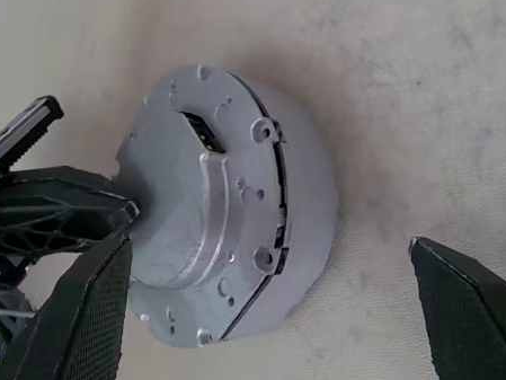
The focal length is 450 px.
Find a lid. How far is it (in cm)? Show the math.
Position in the image: (202, 219)
Endpoints: (216, 67), (241, 336)
Apparent span = √((241 − 216)² + (336 − 67)²) = 270 px
Real span ≈ 8.4 cm
Distance from the camera = focal length × real span / apparent span = 450 × 8.4 / 270 = 14.0 cm
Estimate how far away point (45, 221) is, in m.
0.140
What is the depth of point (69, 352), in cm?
6.4
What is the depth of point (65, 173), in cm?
14.5
